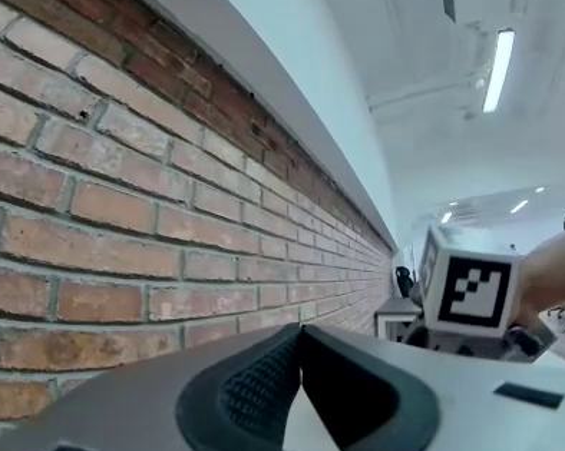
> Work out how far the surface at (225,242) is from the camera's viewpoint. Answer in inches.
Around 16.1 inches
> Quick one: depth of the surface at (195,278) (inches)?
Around 13.4 inches
> Is the surface at (337,301) at a shallower depth than the surface at (352,102)? (Y/N)
Y
> distance the surface at (418,42) and the surface at (174,232)
Answer in inches.
Around 107.0 inches
> What distance is the surface at (429,126) from the camera at (inches)?
Around 97.6 inches
